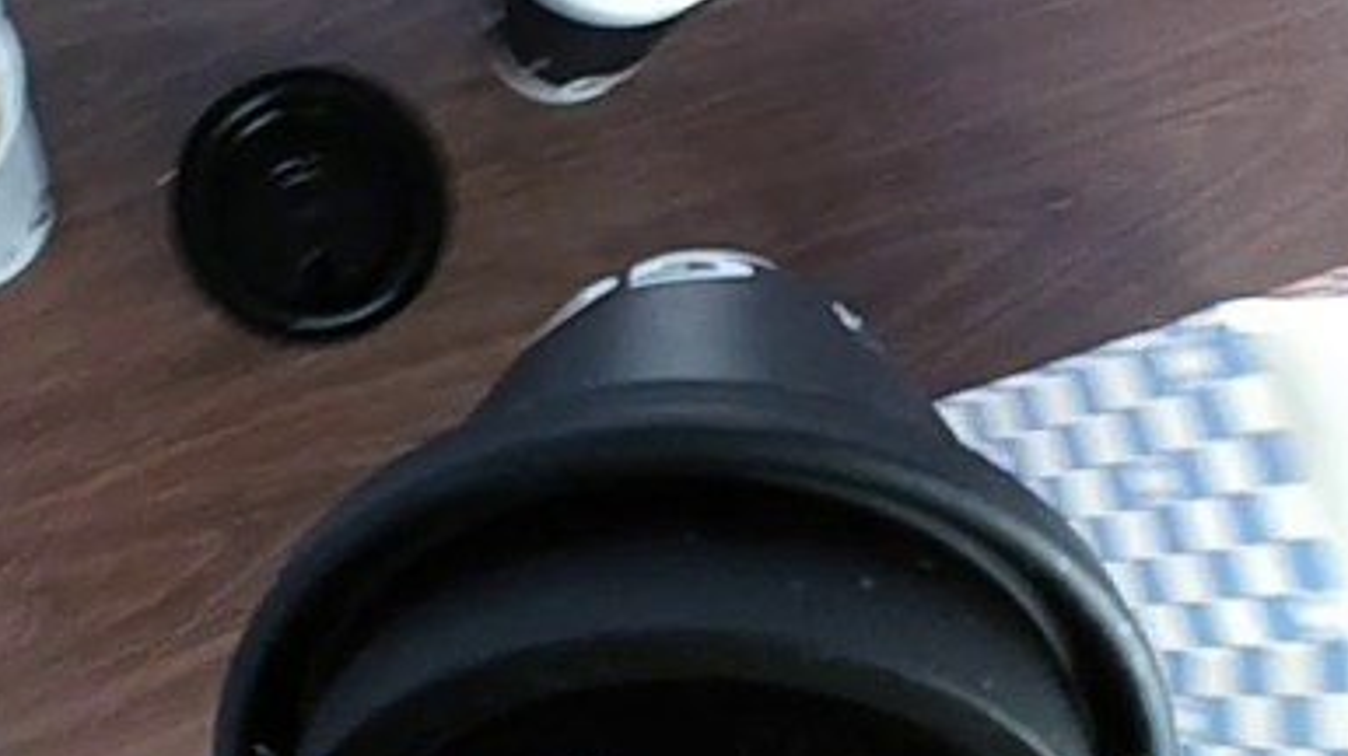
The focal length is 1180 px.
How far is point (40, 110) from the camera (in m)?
0.421
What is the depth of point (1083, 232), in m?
0.545
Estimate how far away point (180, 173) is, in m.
0.346
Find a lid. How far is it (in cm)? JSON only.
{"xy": [313, 187], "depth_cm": 37.5}
